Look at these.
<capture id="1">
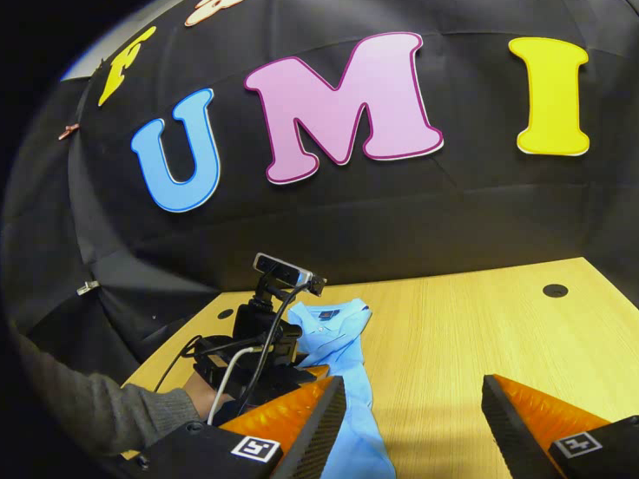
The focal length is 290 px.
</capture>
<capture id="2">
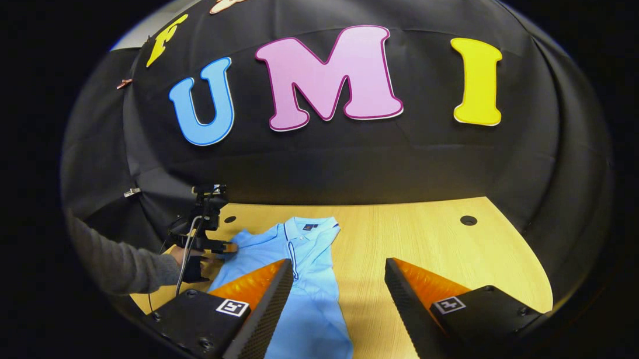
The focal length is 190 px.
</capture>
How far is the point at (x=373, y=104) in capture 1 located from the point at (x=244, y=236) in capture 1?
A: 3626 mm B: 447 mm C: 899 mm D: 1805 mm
B
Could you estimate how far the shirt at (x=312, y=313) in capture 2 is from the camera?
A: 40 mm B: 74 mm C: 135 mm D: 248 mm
D
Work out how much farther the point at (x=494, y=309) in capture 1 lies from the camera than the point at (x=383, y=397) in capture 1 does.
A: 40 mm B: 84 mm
B
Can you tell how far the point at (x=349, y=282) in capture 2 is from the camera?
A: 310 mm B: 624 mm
A
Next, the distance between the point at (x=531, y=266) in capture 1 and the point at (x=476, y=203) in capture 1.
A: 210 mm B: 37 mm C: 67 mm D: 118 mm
A
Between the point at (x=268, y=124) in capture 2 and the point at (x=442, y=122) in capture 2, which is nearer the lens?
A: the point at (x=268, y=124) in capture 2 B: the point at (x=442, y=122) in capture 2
B
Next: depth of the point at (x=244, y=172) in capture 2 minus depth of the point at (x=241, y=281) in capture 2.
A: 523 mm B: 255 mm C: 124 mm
A
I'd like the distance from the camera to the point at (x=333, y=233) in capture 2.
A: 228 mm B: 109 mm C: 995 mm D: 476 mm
D
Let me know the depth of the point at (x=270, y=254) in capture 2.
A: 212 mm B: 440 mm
B
